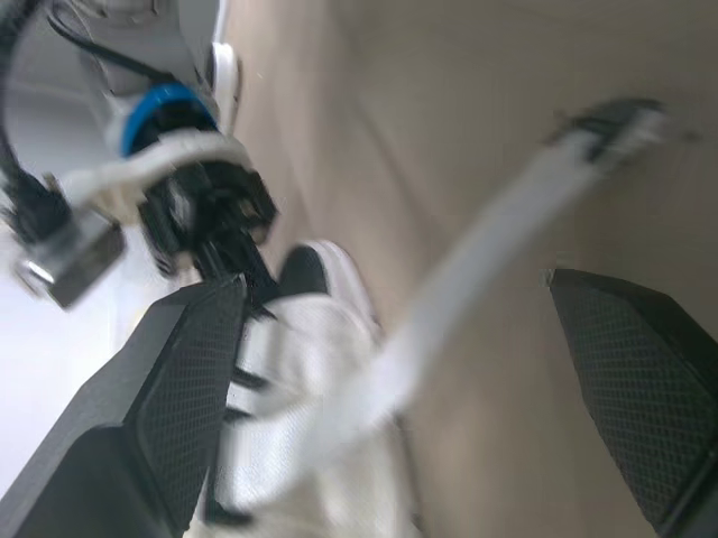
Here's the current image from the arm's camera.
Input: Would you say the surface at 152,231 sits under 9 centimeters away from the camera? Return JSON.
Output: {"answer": false}
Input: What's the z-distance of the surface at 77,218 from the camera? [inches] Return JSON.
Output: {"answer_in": 7.3}
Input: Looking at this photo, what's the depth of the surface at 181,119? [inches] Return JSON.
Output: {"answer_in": 8.9}
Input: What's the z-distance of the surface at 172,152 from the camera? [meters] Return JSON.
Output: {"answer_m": 0.205}
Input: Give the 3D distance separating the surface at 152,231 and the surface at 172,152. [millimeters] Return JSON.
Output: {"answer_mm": 38}
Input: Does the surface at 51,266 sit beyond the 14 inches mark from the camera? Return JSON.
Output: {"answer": false}
